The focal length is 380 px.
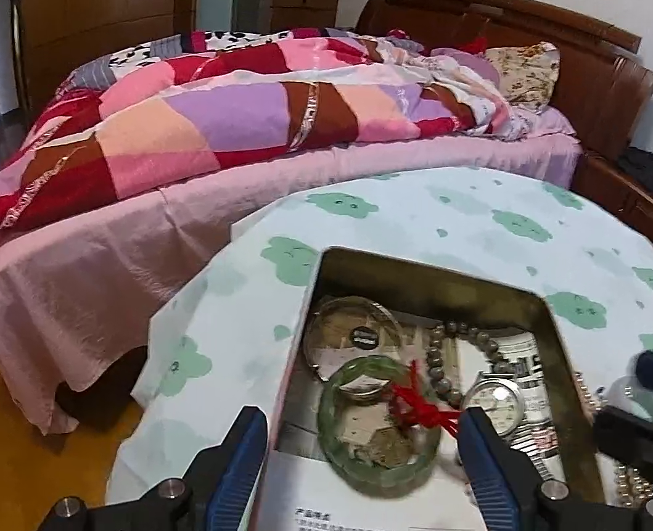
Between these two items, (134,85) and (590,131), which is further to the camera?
(590,131)

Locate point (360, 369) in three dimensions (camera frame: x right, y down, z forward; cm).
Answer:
(1.7, 5.4, 19.1)

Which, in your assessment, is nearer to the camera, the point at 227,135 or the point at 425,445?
the point at 425,445

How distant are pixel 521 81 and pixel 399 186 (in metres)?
1.385

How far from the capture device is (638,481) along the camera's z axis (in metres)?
0.138

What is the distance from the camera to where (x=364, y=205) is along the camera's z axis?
0.351 m

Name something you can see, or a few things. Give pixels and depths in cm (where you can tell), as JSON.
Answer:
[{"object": "pearl strand", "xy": [631, 480]}, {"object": "red knot", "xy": [419, 407], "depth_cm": 16.3}, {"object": "wristwatch", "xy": [496, 399], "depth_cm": 17.8}, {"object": "gold-lined tin box", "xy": [565, 396], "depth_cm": 16.8}, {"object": "silver bangle", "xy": [354, 335]}, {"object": "patchwork quilt", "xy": [246, 125], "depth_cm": 73.0}]

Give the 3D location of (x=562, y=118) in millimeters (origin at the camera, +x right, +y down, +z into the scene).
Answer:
(981, -669, 1312)

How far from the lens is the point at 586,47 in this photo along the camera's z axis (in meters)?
1.193

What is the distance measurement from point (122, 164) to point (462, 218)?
1.944 feet

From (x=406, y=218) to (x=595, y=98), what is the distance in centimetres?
151.8

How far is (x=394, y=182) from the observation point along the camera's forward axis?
1.308 feet

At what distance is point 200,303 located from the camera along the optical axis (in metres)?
0.237

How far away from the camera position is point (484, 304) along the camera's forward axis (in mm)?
225

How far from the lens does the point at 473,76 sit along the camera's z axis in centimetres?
119.9

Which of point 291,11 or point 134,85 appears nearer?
point 134,85

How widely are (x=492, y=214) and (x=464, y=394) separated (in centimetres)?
23.5

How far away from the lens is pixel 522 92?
1306 millimetres
